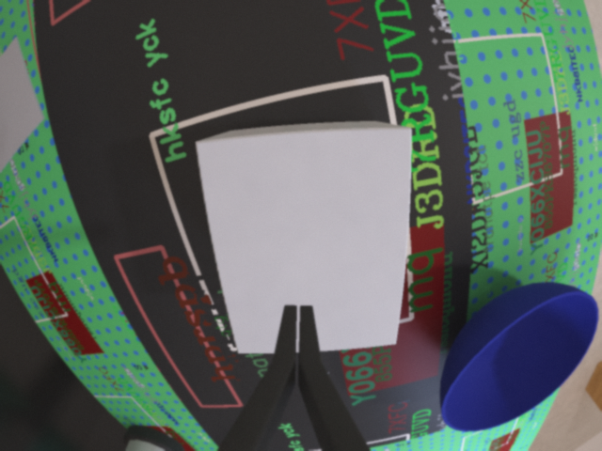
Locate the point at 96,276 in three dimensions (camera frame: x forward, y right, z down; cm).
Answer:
(22.3, -17.9, 4.5)

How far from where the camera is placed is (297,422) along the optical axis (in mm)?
289

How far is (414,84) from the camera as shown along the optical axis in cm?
16.8

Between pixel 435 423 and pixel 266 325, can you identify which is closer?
pixel 266 325

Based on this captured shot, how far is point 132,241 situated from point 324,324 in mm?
158

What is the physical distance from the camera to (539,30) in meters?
0.15

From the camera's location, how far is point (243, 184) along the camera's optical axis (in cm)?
12.4

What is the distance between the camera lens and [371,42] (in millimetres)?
160

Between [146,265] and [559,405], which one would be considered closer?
[146,265]

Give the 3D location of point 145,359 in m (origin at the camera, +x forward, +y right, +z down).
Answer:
(0.258, -0.156, 0.134)

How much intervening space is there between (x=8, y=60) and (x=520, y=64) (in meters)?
0.41

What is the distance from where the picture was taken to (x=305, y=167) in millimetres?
121

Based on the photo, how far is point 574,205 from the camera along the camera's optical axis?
0.20 m

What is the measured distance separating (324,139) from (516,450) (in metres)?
0.68

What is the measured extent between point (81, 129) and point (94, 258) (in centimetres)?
10.8

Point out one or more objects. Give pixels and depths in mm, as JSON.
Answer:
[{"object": "tile", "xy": [16, 103], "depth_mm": 163}, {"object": "box", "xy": [309, 228], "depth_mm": 131}, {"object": "bowl", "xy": [515, 354], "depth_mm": 244}]

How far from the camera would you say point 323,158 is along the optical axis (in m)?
0.12

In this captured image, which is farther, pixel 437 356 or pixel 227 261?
pixel 437 356
